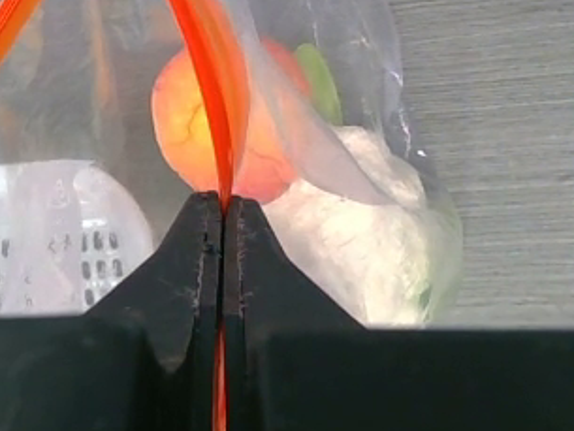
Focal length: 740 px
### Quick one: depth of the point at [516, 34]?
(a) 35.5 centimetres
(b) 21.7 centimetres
(a)

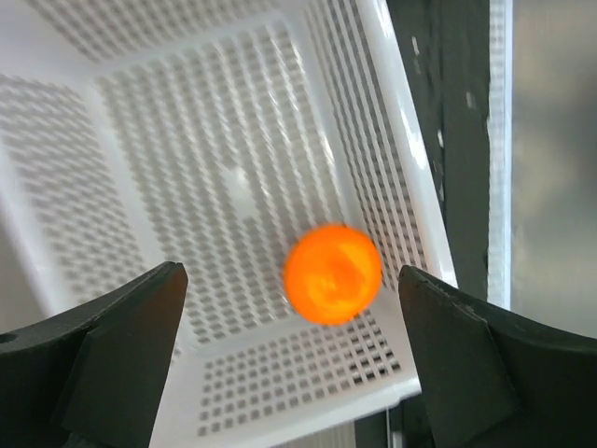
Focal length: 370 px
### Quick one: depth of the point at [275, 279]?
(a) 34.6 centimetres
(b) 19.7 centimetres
(a)

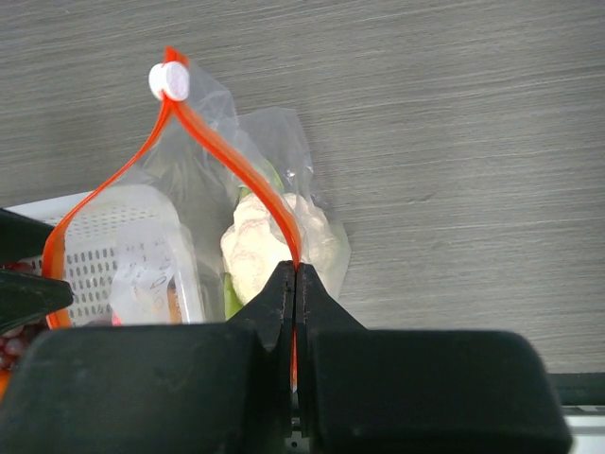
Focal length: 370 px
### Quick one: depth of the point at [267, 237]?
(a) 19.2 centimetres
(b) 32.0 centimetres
(b)

